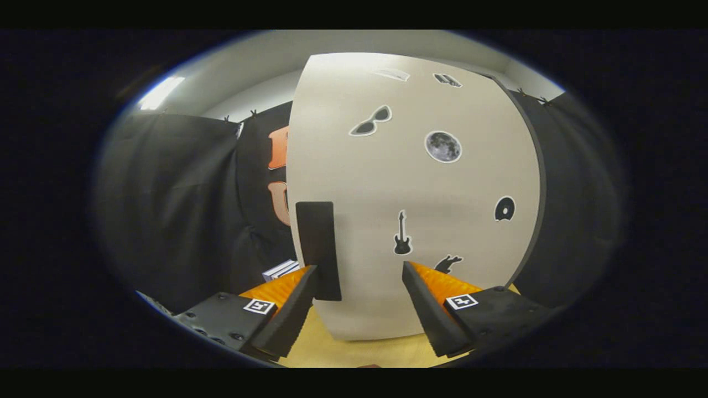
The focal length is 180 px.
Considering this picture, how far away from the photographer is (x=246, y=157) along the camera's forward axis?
1.11 metres

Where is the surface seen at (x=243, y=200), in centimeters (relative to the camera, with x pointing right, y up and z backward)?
(-81.3, 4.3, -110.5)

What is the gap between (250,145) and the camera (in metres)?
1.12

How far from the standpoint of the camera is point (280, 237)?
1053 mm

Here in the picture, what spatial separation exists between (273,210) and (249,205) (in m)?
0.22

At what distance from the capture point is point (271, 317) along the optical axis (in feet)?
0.22

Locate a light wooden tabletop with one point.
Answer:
(354, 348)

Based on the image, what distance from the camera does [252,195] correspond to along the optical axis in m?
1.09

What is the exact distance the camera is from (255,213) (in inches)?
42.86

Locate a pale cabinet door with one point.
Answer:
[410,187]

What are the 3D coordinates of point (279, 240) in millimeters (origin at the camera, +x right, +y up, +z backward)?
(-503, -251, -1056)

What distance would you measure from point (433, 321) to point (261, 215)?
1216 millimetres

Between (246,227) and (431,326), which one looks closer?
(431,326)

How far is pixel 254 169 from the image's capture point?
3.609ft

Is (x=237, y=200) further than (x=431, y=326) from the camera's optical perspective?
Yes

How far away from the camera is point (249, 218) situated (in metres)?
1.10

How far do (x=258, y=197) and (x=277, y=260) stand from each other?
49.4cm

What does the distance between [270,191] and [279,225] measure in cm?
25.7

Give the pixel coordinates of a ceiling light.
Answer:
[160, 92]
